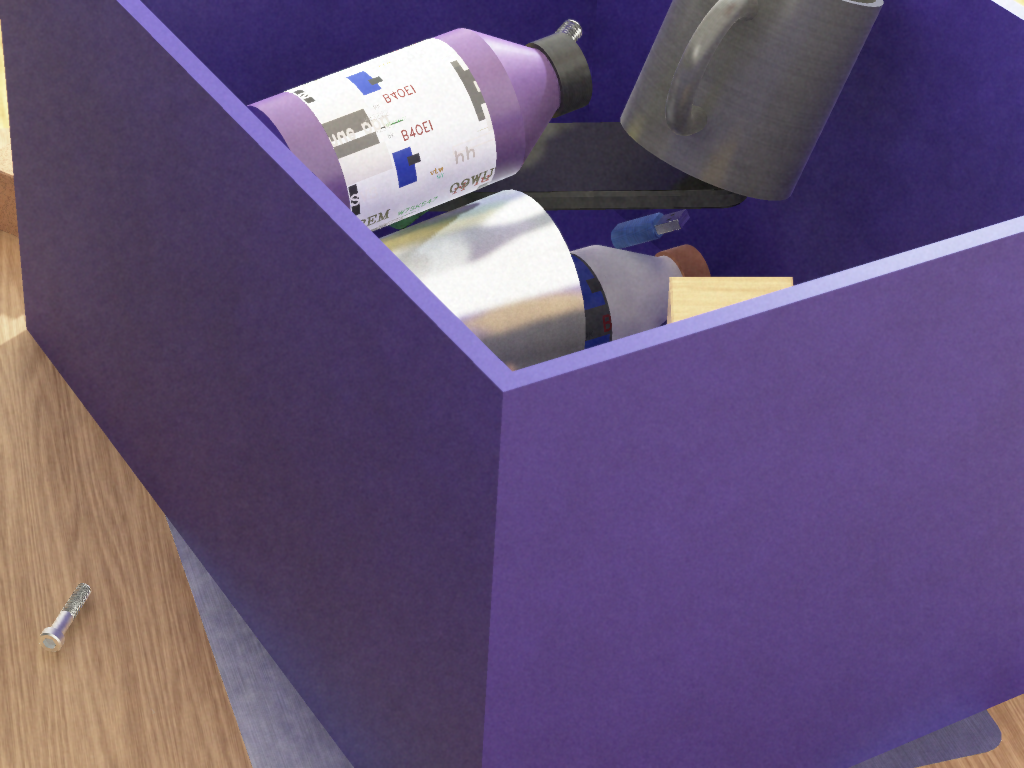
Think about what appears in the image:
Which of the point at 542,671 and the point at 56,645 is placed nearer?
the point at 542,671

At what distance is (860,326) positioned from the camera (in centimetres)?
73.2

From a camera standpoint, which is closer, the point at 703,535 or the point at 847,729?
the point at 703,535

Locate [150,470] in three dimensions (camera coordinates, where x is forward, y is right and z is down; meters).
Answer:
(0.963, -0.147, 0.035)

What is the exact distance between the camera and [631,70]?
112.0 centimetres

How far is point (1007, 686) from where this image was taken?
890 mm

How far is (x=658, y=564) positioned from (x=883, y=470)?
0.089 meters

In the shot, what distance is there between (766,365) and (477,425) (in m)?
0.095

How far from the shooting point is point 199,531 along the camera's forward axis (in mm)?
929

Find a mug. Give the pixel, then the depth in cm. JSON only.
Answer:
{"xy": [746, 87], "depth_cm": 88.4}

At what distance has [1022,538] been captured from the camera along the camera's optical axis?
2.762 feet

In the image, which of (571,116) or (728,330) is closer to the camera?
(728,330)

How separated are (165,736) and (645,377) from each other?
26.7 centimetres

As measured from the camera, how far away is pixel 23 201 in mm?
1016

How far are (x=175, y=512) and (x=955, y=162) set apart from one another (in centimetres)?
34.0

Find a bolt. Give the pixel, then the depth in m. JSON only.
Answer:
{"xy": [64, 619], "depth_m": 0.896}

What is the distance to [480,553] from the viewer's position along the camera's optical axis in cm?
70.6

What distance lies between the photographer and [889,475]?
780 mm

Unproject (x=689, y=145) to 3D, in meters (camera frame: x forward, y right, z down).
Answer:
(0.896, 0.067, -0.090)
